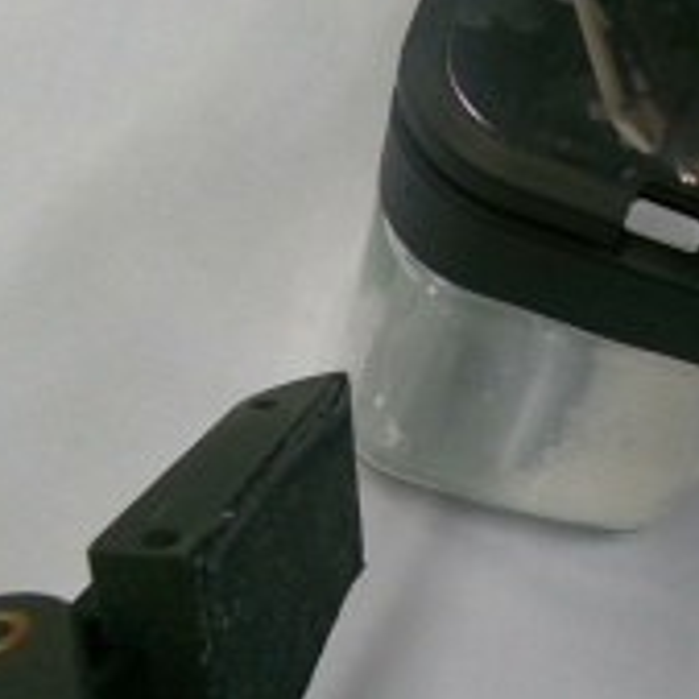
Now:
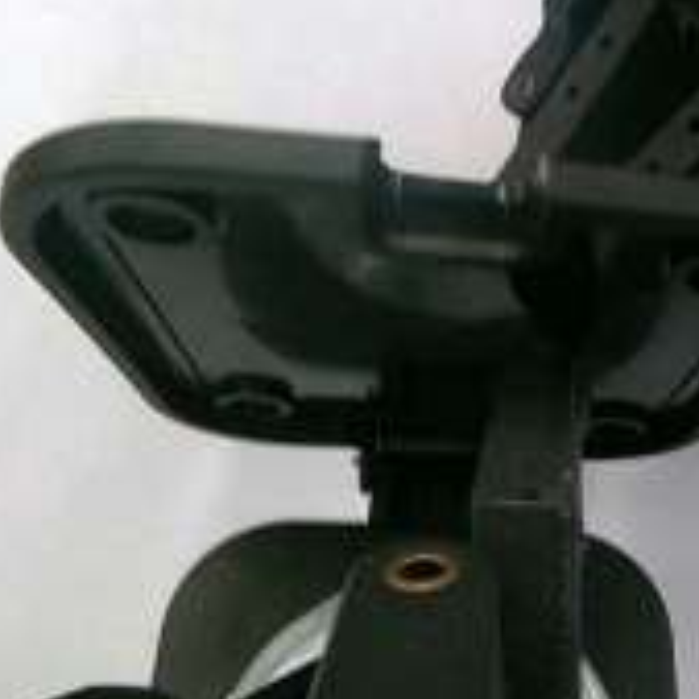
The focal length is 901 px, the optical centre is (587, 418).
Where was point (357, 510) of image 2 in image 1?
hidden
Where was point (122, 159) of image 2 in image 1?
moved
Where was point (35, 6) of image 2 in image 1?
out of view
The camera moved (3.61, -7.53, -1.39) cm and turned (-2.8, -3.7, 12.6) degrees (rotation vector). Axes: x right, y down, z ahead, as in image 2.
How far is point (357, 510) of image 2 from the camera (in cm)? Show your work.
In image 1: hidden, so can't triangulate
Depth by eye ≈ 22.2 cm
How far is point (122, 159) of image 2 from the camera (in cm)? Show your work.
In image 1: it moved, so can't triangulate
Depth by eye ≈ 6.9 cm
